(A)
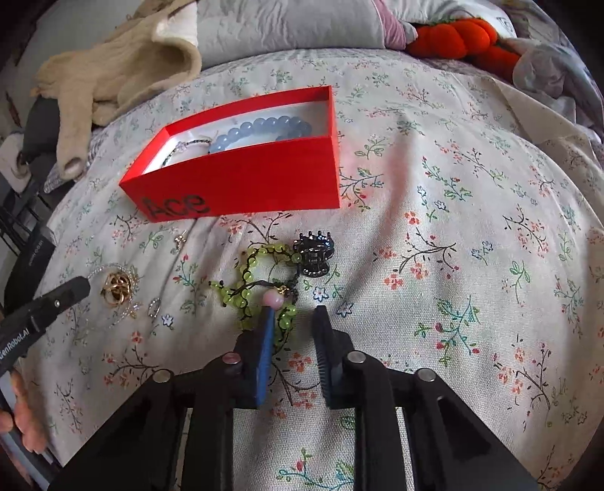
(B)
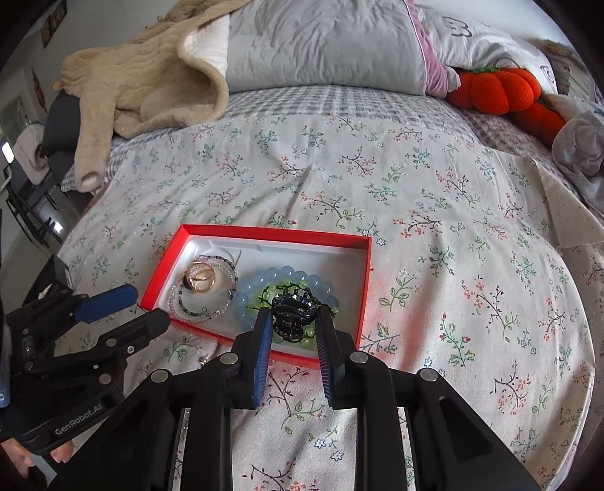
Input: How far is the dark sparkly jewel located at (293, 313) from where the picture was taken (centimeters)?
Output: 12.0
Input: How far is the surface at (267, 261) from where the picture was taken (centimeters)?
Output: 19.2
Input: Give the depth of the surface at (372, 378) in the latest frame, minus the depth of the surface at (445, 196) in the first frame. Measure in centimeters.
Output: -8.3
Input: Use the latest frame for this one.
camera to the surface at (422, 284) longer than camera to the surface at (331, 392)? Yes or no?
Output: yes
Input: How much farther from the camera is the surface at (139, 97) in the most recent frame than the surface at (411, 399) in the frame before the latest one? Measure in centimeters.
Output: 54.0
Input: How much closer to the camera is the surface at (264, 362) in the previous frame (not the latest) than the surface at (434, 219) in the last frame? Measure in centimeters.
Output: 15.1
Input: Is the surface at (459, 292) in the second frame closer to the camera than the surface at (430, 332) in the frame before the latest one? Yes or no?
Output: no
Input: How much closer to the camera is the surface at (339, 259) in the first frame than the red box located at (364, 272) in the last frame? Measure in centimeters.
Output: 2.5
